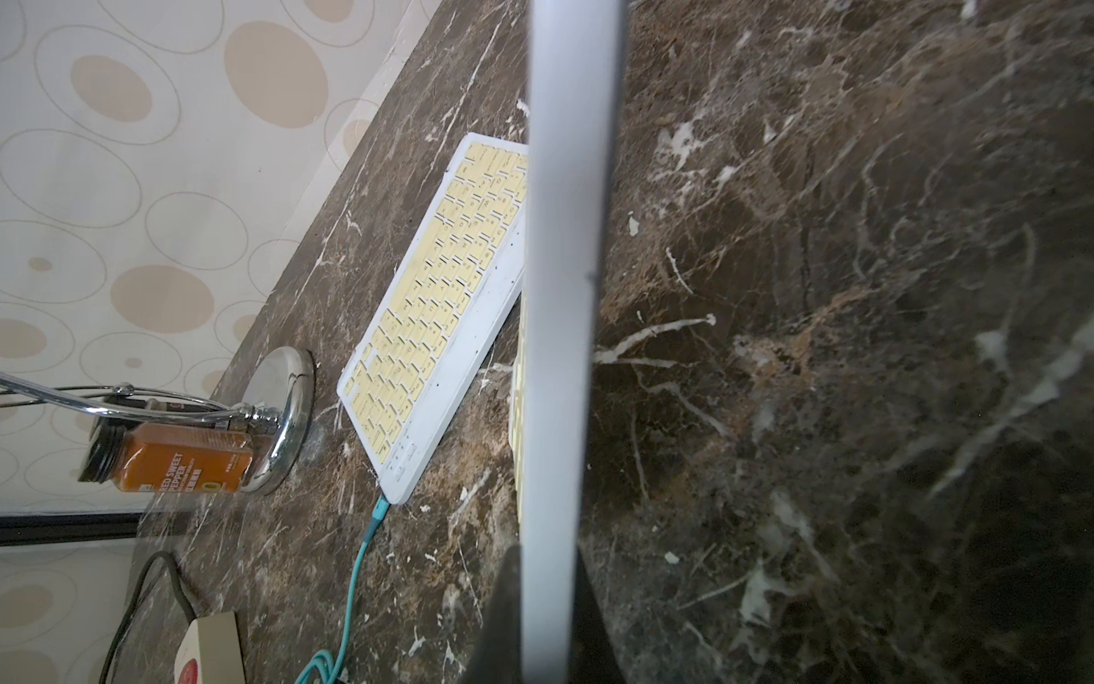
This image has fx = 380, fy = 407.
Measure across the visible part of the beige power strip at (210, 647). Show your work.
Actual span ~ 5.6 cm
Opposite edges: (179, 647), (240, 647)
Apparent span = 240 - 179 = 61 px
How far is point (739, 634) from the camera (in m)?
0.133
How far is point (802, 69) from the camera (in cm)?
17.3
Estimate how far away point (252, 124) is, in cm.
48.4
